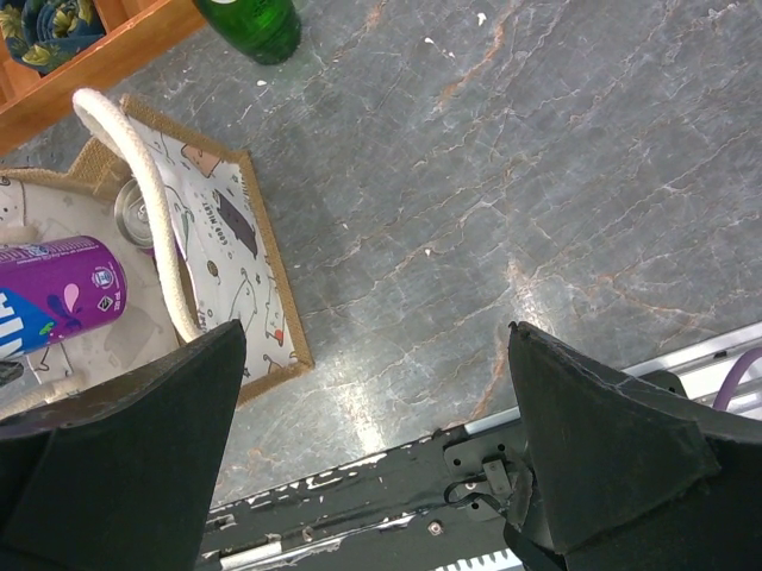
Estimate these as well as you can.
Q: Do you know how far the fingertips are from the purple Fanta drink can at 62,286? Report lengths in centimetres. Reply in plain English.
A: The distance separating the purple Fanta drink can at 62,286 from the fingertips is 24.8 centimetres.
